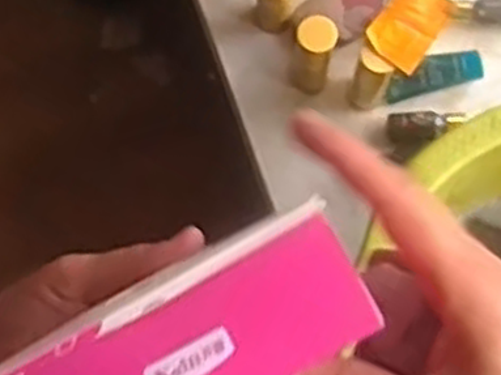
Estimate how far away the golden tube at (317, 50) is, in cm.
80.7
